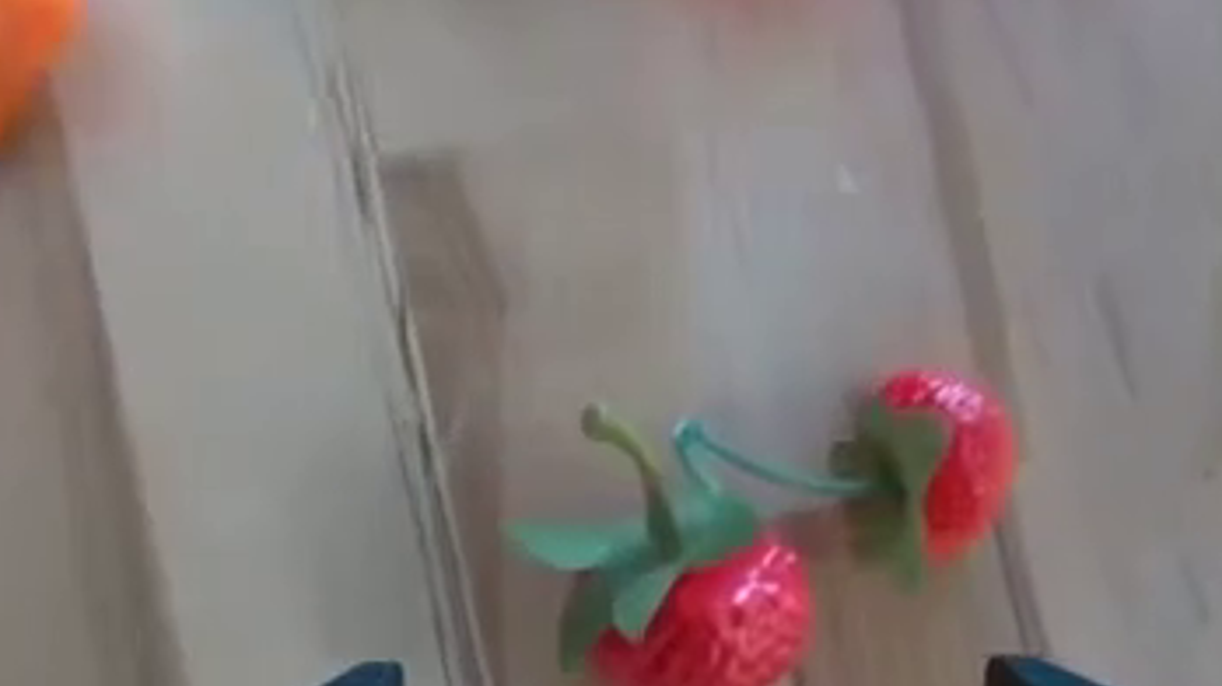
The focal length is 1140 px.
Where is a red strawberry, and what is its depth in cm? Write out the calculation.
Pixel: (929, 449)
Opposite edges: (867, 555), (980, 386)
Apparent size = sqrt((980 - 867)^2 + (555 - 386)^2) = 203 px
Real size ≈ 2.8 cm
Distance = focal length * real size / apparent size = 1140 * 2.8 / 203 = 15.7 cm
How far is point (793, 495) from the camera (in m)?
0.170
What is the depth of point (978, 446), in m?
0.155
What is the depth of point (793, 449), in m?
0.170
